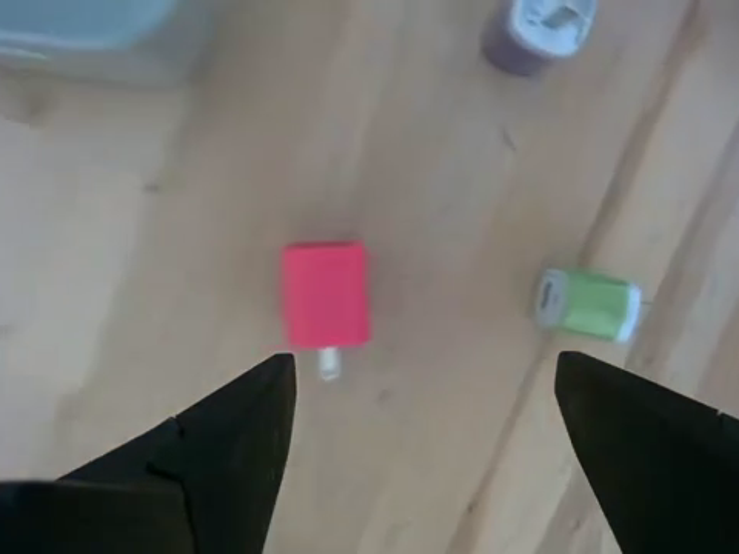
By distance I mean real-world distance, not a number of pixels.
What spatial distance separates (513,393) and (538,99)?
14.0 cm

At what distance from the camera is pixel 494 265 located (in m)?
0.234

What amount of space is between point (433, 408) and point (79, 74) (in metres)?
0.205

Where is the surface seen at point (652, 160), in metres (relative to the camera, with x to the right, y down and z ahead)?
(0.137, -0.056, 0.237)

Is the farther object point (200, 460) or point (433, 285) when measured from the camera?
point (433, 285)

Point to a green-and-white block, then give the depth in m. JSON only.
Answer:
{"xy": [590, 302], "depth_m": 0.212}

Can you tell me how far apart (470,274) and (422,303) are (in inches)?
1.04

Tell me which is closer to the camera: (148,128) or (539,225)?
(148,128)

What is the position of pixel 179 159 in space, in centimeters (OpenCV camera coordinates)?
(-7.8, -4.9, 20.6)

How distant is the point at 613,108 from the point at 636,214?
0.052 metres

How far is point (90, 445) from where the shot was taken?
218mm

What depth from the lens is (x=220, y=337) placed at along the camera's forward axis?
0.722ft

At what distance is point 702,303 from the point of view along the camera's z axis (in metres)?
0.254

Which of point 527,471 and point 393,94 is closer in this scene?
point 393,94

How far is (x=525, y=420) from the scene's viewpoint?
0.815 feet

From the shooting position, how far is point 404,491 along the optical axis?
244mm

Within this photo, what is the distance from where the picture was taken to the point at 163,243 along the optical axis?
0.211m

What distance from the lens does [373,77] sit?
21.3 cm

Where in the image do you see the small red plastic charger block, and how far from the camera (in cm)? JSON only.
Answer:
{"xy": [325, 293], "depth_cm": 18.9}
